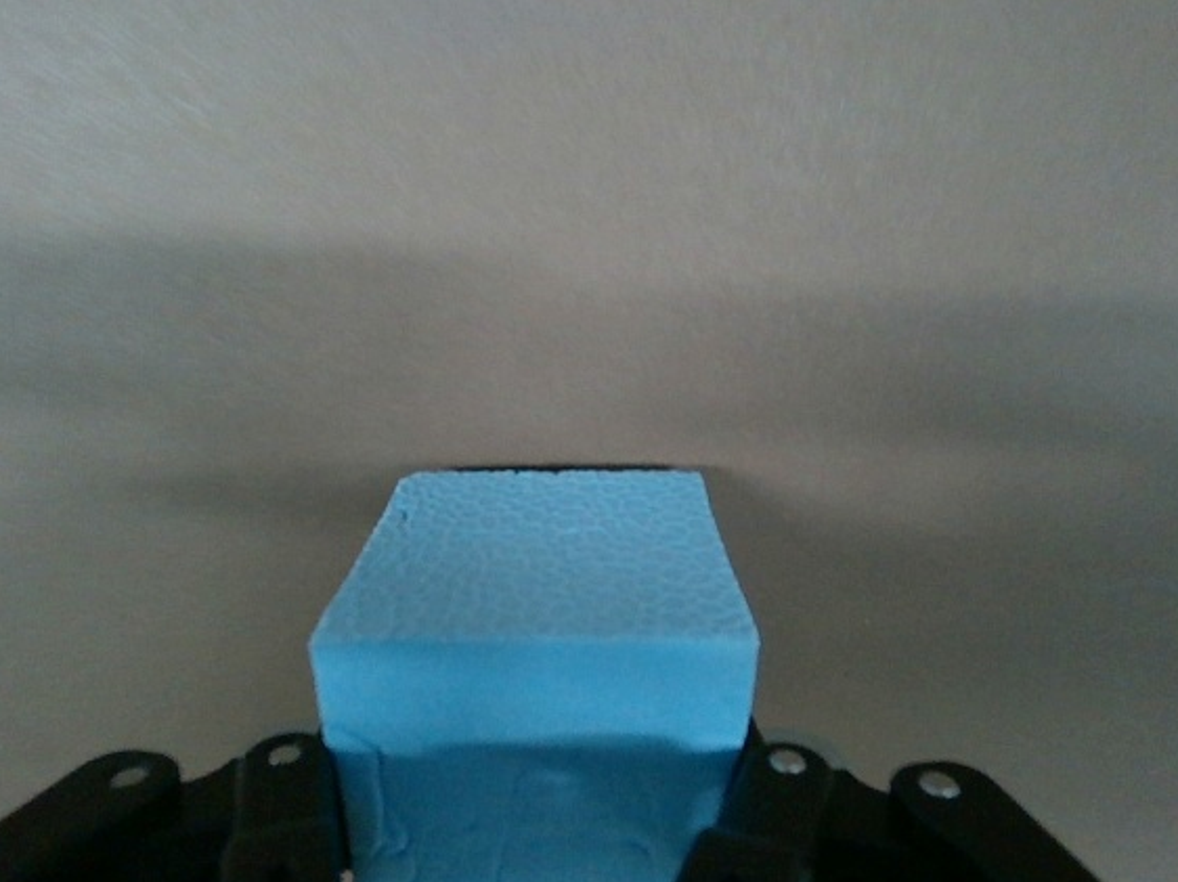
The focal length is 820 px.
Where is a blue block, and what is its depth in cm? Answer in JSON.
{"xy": [535, 646], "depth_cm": 10.9}
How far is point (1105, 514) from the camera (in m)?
0.17
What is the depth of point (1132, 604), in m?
0.17
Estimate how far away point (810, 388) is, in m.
0.15
